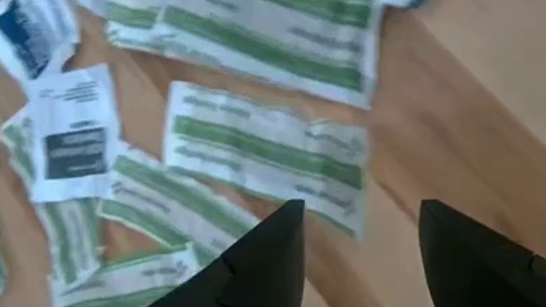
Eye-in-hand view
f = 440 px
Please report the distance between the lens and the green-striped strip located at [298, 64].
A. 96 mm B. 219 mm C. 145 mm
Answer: C
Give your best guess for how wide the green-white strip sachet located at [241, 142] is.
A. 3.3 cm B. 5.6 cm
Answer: A
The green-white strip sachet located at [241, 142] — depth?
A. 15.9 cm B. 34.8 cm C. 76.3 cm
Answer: A
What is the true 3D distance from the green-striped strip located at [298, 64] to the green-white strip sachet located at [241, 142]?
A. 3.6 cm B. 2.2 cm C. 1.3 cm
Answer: A
